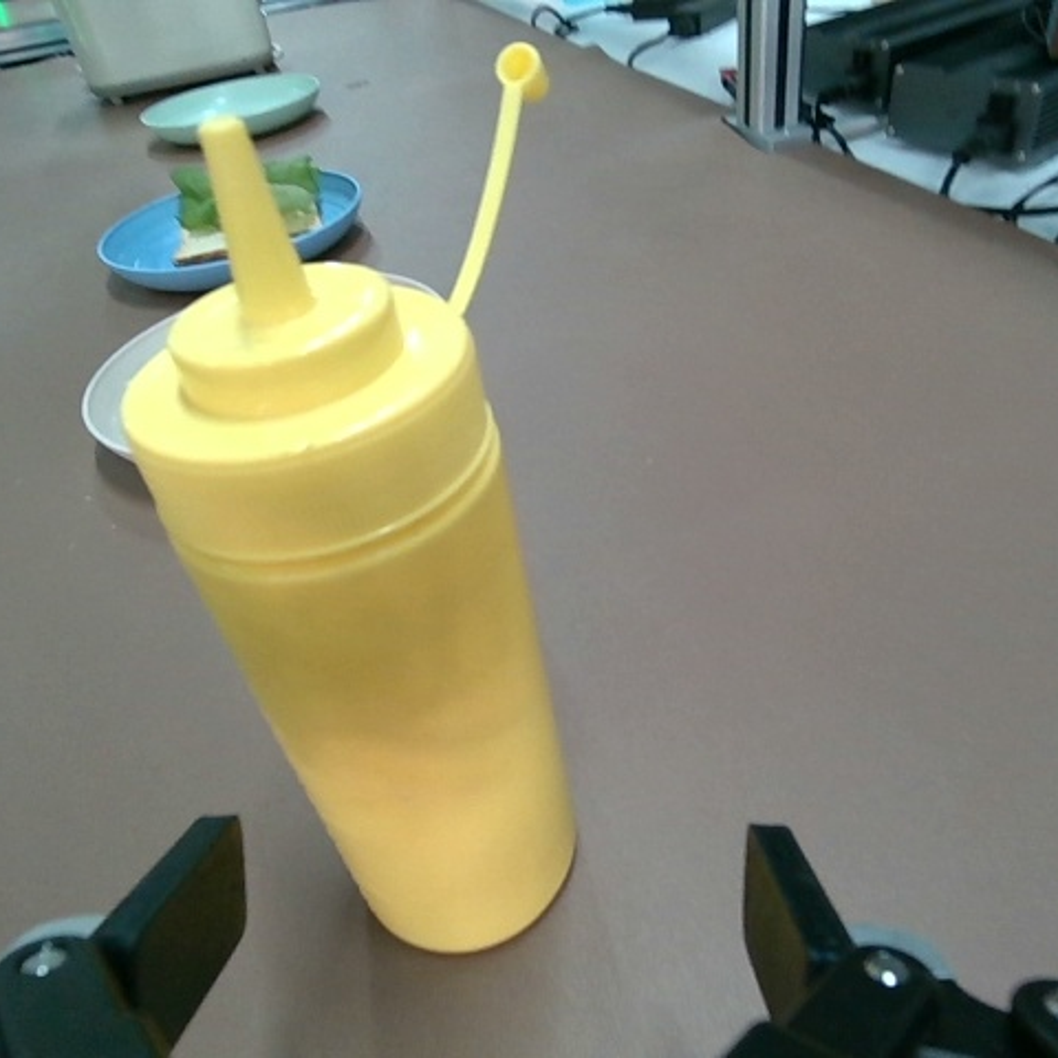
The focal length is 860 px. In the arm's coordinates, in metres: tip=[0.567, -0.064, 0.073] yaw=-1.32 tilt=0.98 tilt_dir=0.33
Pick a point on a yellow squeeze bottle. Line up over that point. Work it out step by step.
Yellow squeeze bottle: at (311, 424)
Going straight down, the gripper lands at: (557, 1001)
Offset right in the image ≈ -0.015 m
Offset up in the image ≈ 0.025 m
Image right, in the arm's axes = (cos(yaw), sin(yaw)) = (cos(-1.32), sin(-1.32)) = (0.248, -0.969)
Image up, in the arm's axes = (-sin(yaw), cos(yaw)) = (0.969, 0.248)
Move = offset right × image right + offset up × image up = -0.015 × (0.248, -0.969) + 0.025 × (0.969, 0.248) = (0.021, 0.021) m
Target = tip + move = (0.567, -0.064) + (0.021, 0.021) = (0.588, -0.043) m
Distance to move = √(0.021² + 0.021²) = 0.030 m
Lined up before moving (within 0.02 m)? 0.030 ≥ 0.02, so no
